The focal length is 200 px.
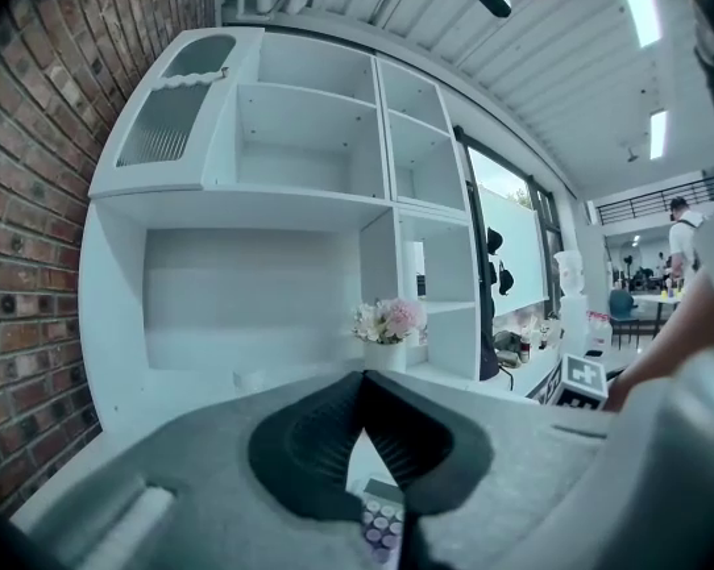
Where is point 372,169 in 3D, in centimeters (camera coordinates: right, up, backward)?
(4.0, 31.3, -48.5)

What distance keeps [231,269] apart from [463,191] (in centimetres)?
77.9

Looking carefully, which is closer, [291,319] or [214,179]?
[214,179]

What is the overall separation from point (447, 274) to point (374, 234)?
0.949ft

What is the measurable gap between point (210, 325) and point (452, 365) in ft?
2.640

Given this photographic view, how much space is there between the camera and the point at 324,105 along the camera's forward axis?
428mm

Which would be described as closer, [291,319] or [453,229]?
[453,229]

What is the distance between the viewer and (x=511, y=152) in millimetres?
1691

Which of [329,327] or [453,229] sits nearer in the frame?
[453,229]

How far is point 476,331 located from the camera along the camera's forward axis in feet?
1.730

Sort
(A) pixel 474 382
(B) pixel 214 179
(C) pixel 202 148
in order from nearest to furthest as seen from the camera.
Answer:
(C) pixel 202 148
(B) pixel 214 179
(A) pixel 474 382

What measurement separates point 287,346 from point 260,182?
0.549 m

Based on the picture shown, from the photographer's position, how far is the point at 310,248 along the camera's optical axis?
666mm

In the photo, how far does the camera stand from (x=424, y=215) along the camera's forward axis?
0.472m

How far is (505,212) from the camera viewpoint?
1743 mm

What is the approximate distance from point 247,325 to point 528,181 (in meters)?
3.631

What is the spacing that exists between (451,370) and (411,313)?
43.4 centimetres

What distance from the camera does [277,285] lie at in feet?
2.061

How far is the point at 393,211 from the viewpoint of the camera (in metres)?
0.441

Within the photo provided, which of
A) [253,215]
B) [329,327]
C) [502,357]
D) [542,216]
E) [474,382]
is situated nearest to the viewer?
[253,215]

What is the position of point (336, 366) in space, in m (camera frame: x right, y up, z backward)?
(-0.069, -0.275, -0.643)

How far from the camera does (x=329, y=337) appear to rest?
2.249 ft

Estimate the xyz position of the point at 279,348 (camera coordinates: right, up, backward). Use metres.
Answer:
(-0.256, -0.212, -0.625)
